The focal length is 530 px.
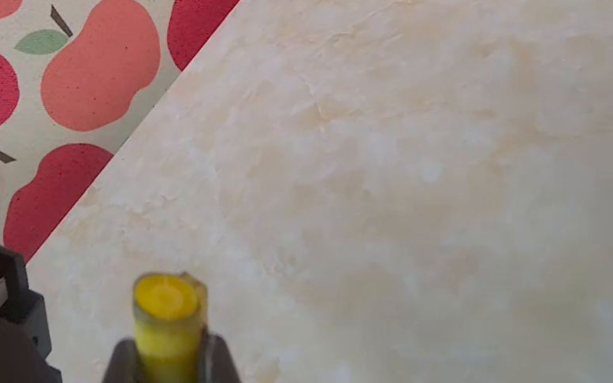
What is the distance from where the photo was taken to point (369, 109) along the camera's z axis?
0.460 metres

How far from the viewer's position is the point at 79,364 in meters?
0.484

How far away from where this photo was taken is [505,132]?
388 millimetres

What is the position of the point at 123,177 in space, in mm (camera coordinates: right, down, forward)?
(-216, -12, 610)

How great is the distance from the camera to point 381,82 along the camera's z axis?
467 mm

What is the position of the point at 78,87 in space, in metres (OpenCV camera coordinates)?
(-0.300, -0.123, 0.650)

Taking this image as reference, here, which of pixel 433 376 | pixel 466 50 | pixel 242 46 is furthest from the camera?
pixel 242 46

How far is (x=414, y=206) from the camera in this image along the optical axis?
1.294 feet

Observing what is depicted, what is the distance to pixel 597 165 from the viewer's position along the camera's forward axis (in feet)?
1.147

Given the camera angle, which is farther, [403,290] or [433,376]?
[403,290]

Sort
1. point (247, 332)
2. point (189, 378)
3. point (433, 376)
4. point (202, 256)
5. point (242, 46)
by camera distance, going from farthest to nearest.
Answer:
point (242, 46) > point (202, 256) > point (247, 332) > point (433, 376) > point (189, 378)

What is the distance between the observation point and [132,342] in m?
0.091

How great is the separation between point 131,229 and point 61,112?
0.216m

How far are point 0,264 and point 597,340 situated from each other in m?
0.272

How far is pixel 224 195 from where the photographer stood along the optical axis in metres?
0.498

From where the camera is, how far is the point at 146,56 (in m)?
0.699

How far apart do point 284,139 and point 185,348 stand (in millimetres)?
413

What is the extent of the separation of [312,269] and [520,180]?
142 mm

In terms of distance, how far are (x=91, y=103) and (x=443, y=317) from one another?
50.9 centimetres

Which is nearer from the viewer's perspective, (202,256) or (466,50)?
(466,50)

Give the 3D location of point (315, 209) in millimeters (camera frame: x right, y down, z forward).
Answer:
(3, 10, 437)

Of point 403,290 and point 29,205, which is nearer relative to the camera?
point 403,290

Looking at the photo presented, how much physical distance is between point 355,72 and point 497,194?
6.76 inches
